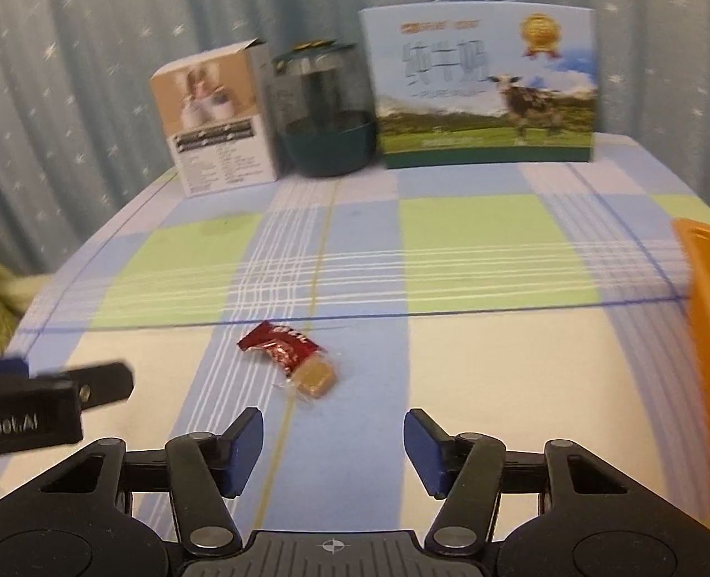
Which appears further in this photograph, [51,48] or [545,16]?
[51,48]

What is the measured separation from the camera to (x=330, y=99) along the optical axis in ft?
1.491

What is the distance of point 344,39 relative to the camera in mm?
629

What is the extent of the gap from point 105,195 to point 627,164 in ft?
3.209

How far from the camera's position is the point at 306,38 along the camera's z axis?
64.0 centimetres

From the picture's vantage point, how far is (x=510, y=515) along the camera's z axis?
16.0cm

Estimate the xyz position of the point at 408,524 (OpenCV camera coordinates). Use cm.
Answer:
(2.7, 11.2, 17.5)

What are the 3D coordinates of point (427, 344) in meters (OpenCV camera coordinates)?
(0.047, 0.036, 0.265)

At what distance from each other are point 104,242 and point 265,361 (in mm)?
353

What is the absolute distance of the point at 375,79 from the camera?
1.423ft

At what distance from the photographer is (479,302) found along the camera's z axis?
0.950 ft

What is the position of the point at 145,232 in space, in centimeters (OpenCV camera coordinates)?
(-25.9, -7.3, 47.0)

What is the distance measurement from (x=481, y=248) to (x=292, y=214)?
0.203m

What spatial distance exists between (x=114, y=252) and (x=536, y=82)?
0.540m

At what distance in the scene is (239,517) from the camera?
18.7 cm

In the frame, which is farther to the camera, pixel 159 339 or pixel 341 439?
pixel 159 339

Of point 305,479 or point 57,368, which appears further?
point 57,368

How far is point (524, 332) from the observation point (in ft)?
0.856

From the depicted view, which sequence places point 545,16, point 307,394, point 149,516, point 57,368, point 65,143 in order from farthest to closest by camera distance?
1. point 65,143
2. point 545,16
3. point 57,368
4. point 307,394
5. point 149,516

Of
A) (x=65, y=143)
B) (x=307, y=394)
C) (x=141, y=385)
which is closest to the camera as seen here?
(x=307, y=394)

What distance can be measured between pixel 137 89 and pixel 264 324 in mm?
656

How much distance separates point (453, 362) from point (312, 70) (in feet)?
1.187

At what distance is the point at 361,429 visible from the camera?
223 millimetres
